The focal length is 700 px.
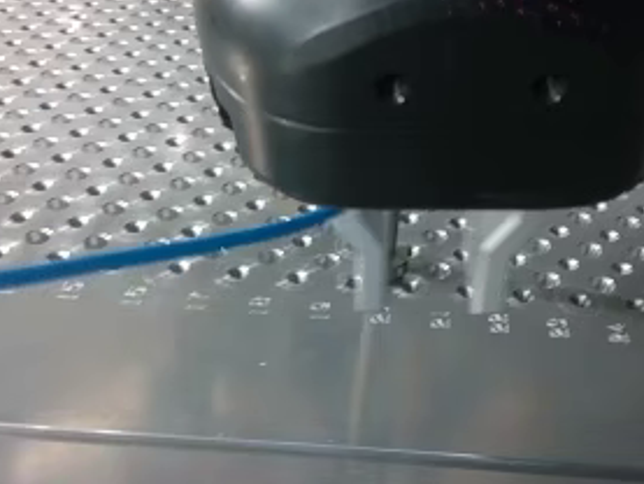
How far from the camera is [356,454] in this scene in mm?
188

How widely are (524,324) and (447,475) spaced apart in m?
0.067

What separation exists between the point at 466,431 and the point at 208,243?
4.42 inches

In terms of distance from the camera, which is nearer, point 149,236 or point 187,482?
point 187,482

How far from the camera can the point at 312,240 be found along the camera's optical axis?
10.24 inches

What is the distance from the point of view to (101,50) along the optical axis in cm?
37.5

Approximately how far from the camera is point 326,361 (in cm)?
21.4

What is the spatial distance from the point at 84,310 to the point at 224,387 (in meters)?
0.055

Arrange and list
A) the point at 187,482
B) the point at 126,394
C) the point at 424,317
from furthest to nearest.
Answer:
1. the point at 424,317
2. the point at 126,394
3. the point at 187,482

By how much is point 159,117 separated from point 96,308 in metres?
0.122

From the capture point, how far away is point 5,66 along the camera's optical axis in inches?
13.96

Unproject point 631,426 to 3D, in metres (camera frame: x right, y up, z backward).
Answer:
(0.090, -0.054, -0.199)

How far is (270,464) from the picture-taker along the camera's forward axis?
18.5cm

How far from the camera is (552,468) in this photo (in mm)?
187

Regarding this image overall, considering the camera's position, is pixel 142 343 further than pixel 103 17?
No

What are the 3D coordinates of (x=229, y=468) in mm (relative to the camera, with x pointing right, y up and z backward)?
(-24, -59, -184)

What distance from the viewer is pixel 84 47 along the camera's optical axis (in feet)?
1.231
